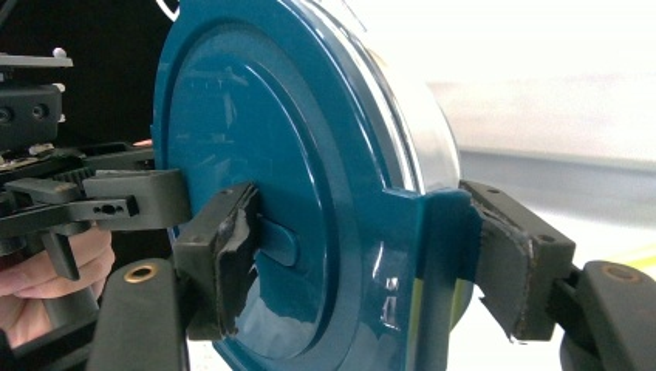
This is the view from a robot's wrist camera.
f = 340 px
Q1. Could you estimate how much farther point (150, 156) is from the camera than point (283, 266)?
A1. Around 10.2cm.

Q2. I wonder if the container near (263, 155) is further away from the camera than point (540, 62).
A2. No.

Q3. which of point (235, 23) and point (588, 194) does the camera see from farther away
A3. Point (588, 194).

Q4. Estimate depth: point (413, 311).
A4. Around 6.6cm.

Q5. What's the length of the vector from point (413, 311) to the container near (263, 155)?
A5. Around 5.5cm.

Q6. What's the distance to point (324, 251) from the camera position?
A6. Around 7.8cm.

